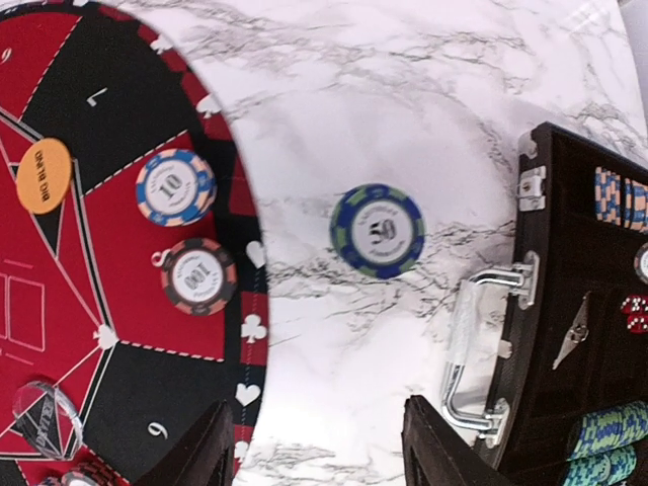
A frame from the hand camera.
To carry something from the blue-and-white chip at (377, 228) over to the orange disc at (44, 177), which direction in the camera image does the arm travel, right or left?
left
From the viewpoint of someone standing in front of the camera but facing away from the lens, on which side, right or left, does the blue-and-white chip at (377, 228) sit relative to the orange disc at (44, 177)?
right
